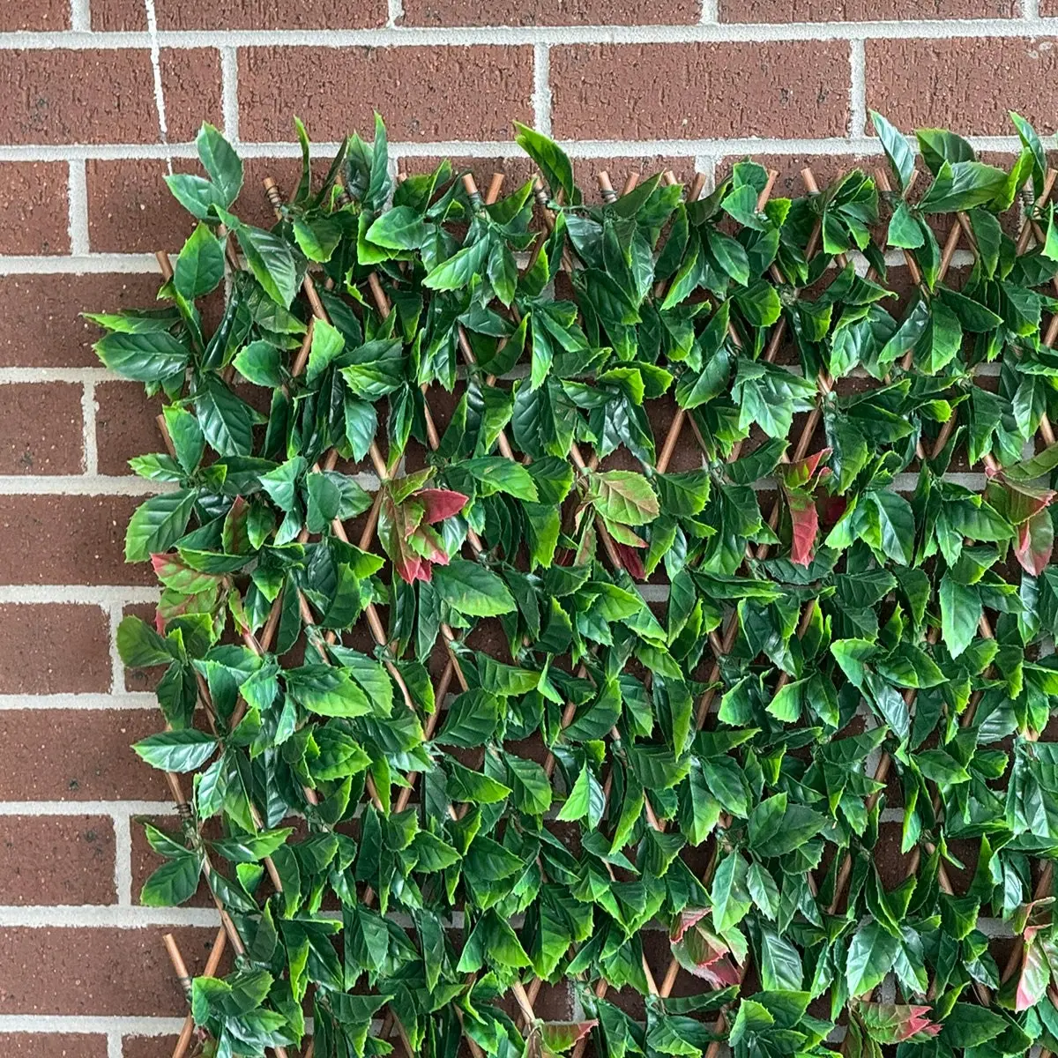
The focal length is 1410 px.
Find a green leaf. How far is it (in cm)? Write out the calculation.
Pixel: (143, 355)
Edge pixels: (95, 351), (189, 359)
Apparent size = sqrt((189 - 95)^2 + (359 - 351)^2) = 94 px
Actual size: about 7.0 cm
Depth = focal length * actual size / apparent size = 1410 * 7.0 / 94 = 105.0 cm
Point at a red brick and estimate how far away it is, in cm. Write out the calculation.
Pixel: (699, 90)
Edge pixels: (554, 92), (847, 88)
Apparent size = sqrt((847 - 554)^2 + (92 - 88)^2) = 293 px
Actual size: about 22.5 cm
Depth = focal length * actual size / apparent size = 1410 * 22.5 / 293 = 108.3 cm
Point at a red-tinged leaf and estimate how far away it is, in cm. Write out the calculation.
Pixel: (895, 1021)
Edge pixels: (859, 1017), (940, 1026)
Apparent size = sqrt((940 - 859)^2 + (1026 - 1017)^2) = 81 px
Actual size: about 6.2 cm
Depth = focal length * actual size / apparent size = 1410 * 6.2 / 81 = 107.9 cm
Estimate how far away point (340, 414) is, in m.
1.061
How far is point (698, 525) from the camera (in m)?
1.060
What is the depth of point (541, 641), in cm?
106.8
